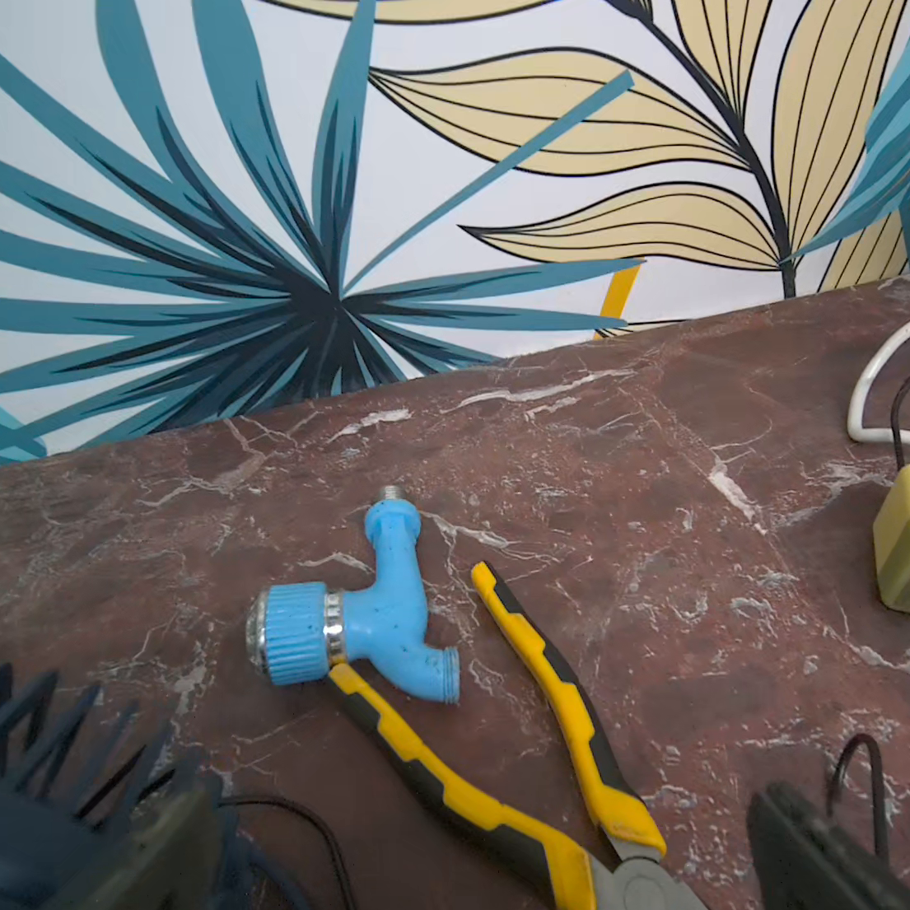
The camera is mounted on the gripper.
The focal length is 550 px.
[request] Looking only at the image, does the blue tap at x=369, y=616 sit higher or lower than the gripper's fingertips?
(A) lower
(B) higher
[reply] B
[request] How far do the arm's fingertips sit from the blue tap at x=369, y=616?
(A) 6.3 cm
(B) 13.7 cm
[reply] B
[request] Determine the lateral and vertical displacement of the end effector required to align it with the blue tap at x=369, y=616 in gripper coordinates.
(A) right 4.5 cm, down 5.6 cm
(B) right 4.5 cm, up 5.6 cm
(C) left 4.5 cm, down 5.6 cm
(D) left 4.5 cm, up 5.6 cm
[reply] C
